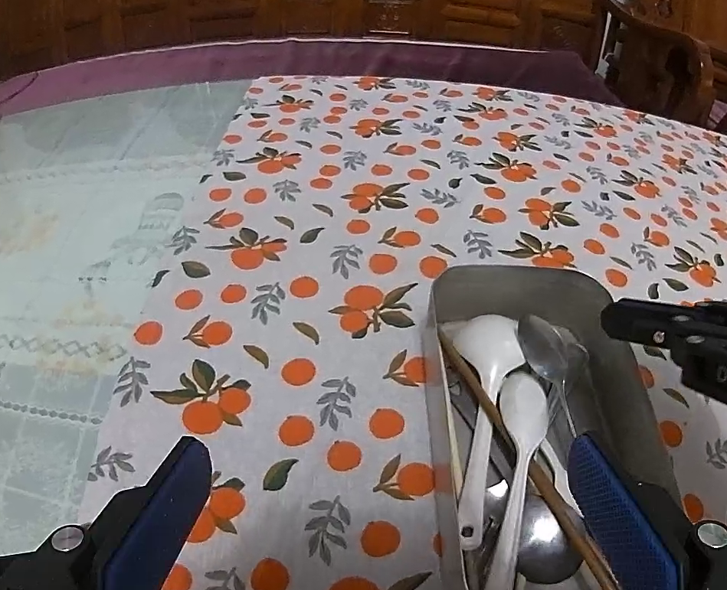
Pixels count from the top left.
Hey, which is nearer the camera, the metal tray seen at (614, 383) or the tablecloth seen at (361, 218)? Answer in JSON.
Answer: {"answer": "metal tray"}
Quick one: depth of point (36, 385)? Answer in meters. Answer in JSON.
Answer: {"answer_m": 0.288}
What's the depth of the metal spoon seen at (545, 352) in this frame? Answer in meters. Answer in JSON.
Answer: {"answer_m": 0.267}
What's the camera depth reading for point (686, 311)? Answer in meters. Answer in JSON.
Answer: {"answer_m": 0.182}
Is point (245, 467) set back farther from the camera than point (646, 355)? Answer in JSON.
Answer: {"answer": false}
